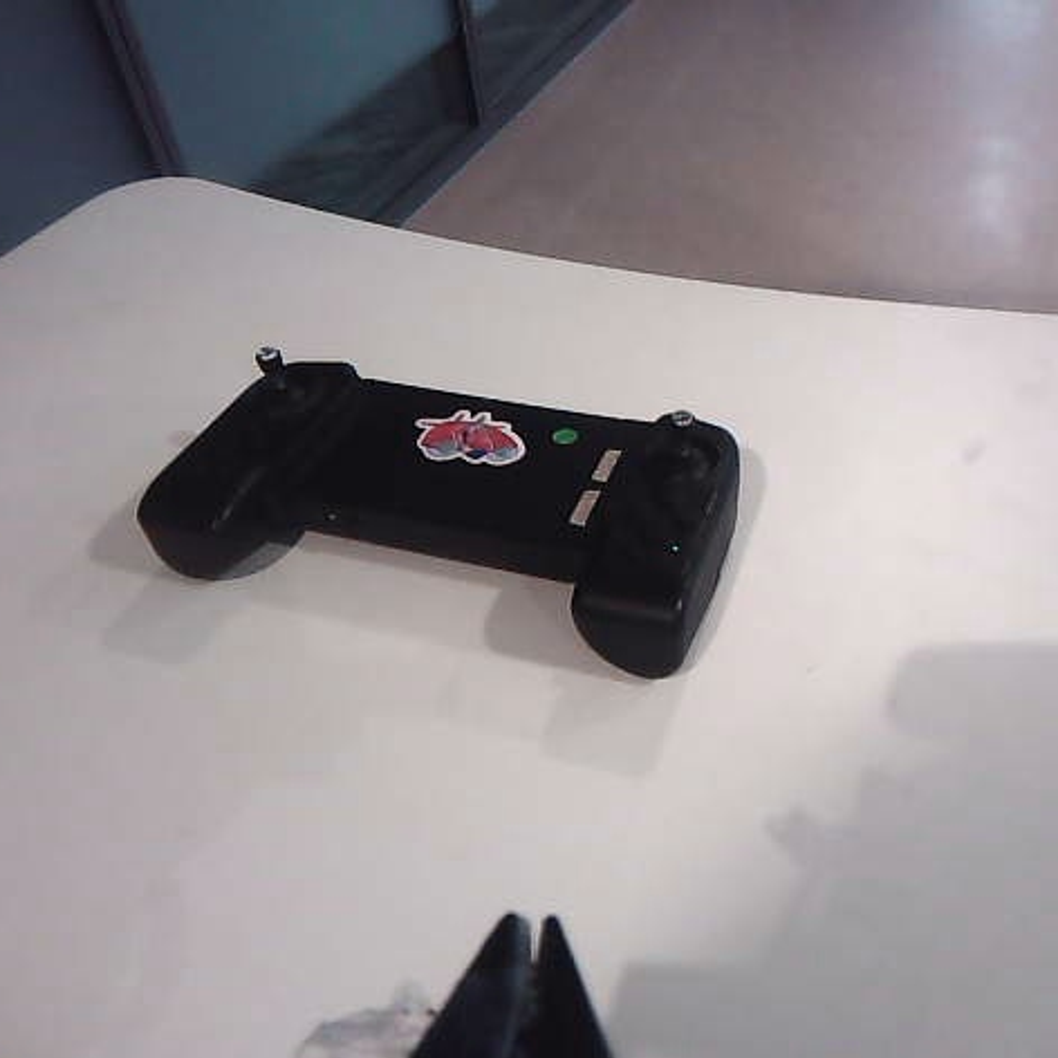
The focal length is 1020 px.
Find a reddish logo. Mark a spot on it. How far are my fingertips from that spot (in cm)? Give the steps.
Where the fingertips would meet: at (527, 931), depth ≈ 9.6 cm
Reddish logo: at (469, 440), depth ≈ 41.4 cm
Forward = object depth − fingertip depth = 41.4 − 9.6 = 31.8 cm
Right of the fingertips ≈ -5.3 cm
Down from the fingertips ≈ -7.6 cm
Distance = √(forward² + right² + down²) = √(31.8² + (-5.3)² + (-7.6)²) = 33.1 cm
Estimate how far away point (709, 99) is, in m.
2.51
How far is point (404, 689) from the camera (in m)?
0.36
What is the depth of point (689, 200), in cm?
214.2
